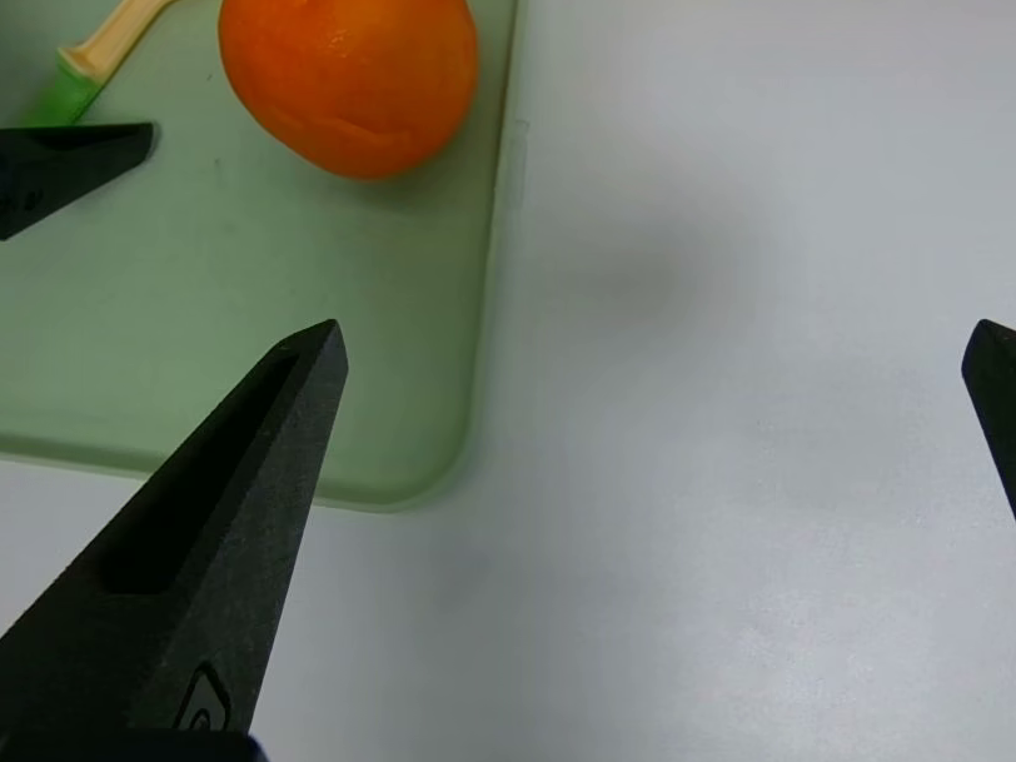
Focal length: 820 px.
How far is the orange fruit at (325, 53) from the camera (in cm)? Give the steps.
Actual size ~ 7.2 cm
Opposite edges: (222, 53), (477, 53)
Size in the image = 477 - 222 = 255 px
Distance = focal length * actual size / size in the image = 820 * 7.2 / 255 = 23.2 cm
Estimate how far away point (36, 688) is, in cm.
6.3
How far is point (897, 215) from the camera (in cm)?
27.5
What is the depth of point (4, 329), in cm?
30.0
